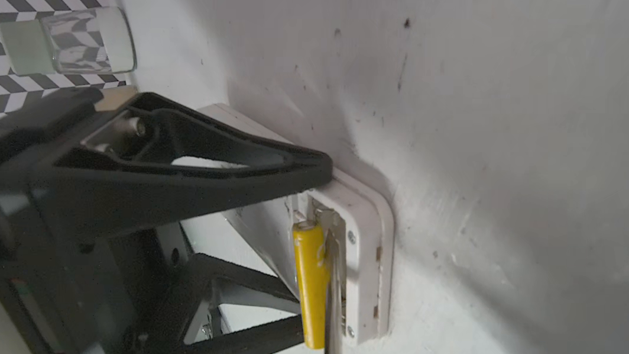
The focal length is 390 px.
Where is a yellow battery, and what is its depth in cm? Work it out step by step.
Location: (312, 267)
Edges: (308, 221), (321, 349)
Size in pixels = √((321 − 308)² + (349 − 221)²) = 129 px
Actual size ≈ 4.5 cm
Depth = focal length × actual size ÷ size in pixels = 390 × 4.5 ÷ 129 = 13.6 cm
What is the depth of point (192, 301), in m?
0.165
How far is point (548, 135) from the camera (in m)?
0.073
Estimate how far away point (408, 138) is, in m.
0.103
